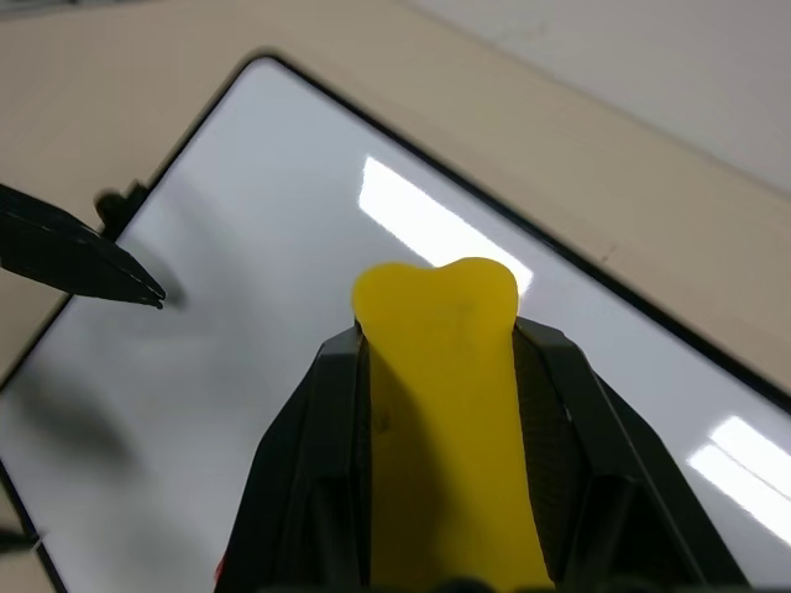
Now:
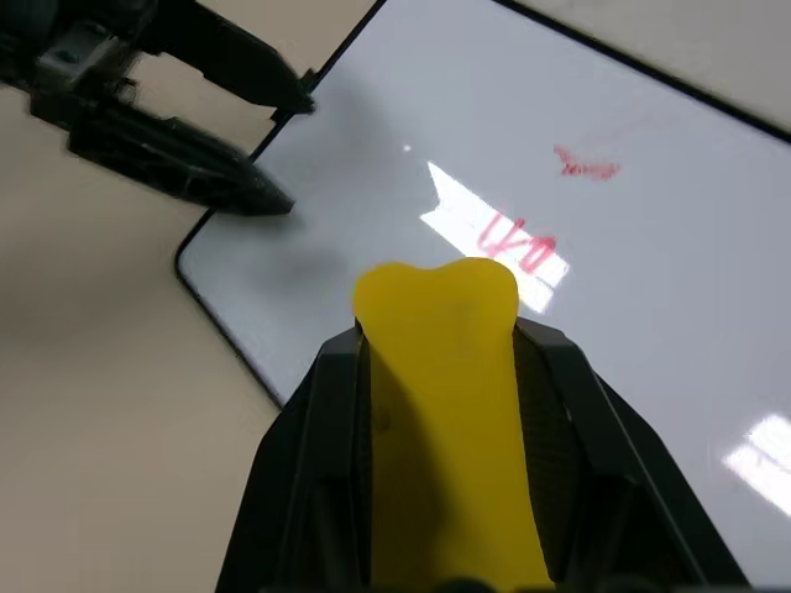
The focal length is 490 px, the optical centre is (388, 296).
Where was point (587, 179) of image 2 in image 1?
hidden
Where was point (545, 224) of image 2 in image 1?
hidden
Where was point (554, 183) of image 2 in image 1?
hidden
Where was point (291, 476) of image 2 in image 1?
on the gripper
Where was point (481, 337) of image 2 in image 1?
moved
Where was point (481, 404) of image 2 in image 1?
moved
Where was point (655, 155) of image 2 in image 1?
hidden
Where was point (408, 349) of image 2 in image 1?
moved
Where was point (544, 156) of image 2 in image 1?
hidden
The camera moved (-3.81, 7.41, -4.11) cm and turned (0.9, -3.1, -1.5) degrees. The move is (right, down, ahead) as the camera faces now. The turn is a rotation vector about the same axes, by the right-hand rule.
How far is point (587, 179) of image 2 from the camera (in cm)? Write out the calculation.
Match in image 1: hidden, so can't triangulate
Depth by eye ≈ 18.4 cm
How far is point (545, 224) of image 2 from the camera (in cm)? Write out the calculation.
Match in image 1: hidden, so can't triangulate
Depth by eye ≈ 18.5 cm
